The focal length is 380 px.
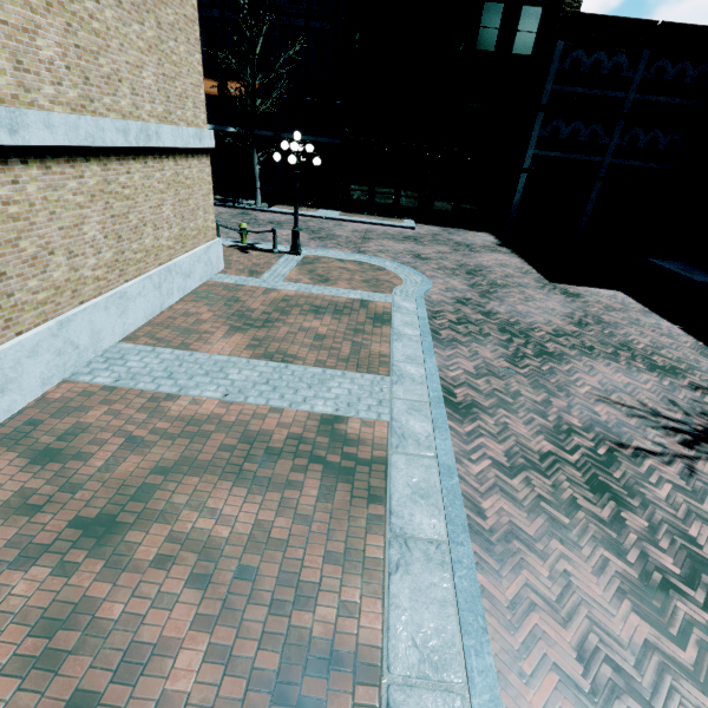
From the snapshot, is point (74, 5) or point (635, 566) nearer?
point (635, 566)

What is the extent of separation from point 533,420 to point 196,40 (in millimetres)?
10612

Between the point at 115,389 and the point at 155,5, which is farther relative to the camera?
the point at 155,5

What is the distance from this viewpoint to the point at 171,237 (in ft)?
27.9

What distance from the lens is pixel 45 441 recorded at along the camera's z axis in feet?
15.4

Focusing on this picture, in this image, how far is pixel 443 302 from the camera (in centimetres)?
1077

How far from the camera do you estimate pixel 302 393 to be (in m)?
6.03

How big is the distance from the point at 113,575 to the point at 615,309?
13.7 m

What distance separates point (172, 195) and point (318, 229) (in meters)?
10.3

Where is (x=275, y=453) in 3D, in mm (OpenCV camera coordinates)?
(-1003, 1280, 4857)

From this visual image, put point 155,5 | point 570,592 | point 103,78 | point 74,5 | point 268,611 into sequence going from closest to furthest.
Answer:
point 268,611 < point 570,592 < point 74,5 < point 103,78 < point 155,5

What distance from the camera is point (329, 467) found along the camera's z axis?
4.73m

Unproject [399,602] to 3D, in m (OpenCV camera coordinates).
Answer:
(0.41, 2.23, 3.35)

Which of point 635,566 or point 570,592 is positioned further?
point 635,566

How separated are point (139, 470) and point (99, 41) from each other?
6.45 meters

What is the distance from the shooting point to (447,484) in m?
4.60

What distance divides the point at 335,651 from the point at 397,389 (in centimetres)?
389

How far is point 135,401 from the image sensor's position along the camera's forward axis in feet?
18.1

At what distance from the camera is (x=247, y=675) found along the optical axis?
284cm

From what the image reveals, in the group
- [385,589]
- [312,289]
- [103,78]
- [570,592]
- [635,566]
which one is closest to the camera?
[385,589]

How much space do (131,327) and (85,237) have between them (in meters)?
1.82

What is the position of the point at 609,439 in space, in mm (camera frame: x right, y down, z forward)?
(4067, 1360, 5912)

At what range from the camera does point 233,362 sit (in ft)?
21.8
